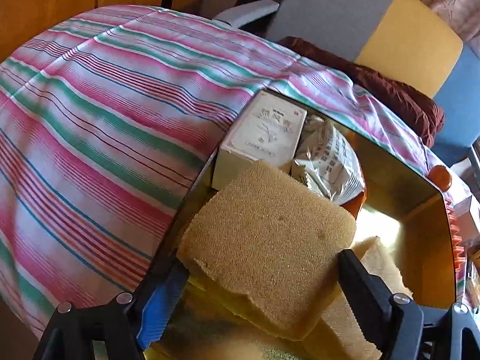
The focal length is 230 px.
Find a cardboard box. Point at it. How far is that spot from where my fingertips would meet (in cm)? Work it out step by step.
Where the fingertips would meet: pixel (261, 248), depth: about 13.1 cm
Cardboard box: pixel (266, 132), depth: about 17.1 cm
Forward = object depth - fingertip depth = 17.1 - 13.1 = 4.0 cm
Right of the fingertips: about 0.3 cm
Down from the fingertips: about -7.7 cm
Distance = sqrt(forward^2 + right^2 + down^2) = sqrt(4.0^2 + 0.3^2 + (-7.7)^2) = 8.7 cm
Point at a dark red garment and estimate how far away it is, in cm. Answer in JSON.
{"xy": [419, 112], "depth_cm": 51.9}
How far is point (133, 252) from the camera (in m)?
0.143
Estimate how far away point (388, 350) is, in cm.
4.8
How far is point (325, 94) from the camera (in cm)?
33.6
